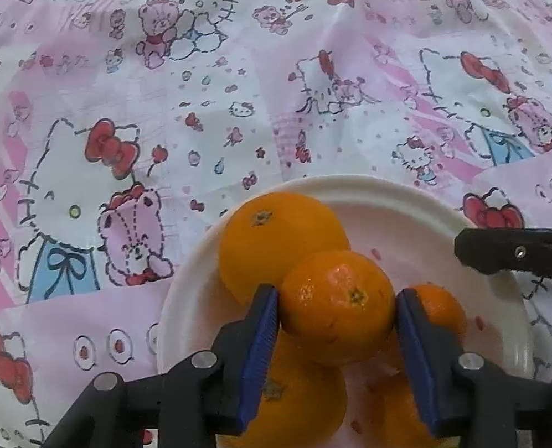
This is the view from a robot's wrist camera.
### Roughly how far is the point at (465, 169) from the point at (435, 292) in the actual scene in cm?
11.6 cm

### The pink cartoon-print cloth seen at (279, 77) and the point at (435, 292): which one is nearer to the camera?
The point at (435, 292)

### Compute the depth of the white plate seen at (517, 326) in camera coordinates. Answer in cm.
15.0 cm

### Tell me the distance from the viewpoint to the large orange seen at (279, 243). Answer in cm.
14.2 cm

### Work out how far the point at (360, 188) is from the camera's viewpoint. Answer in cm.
19.3 cm

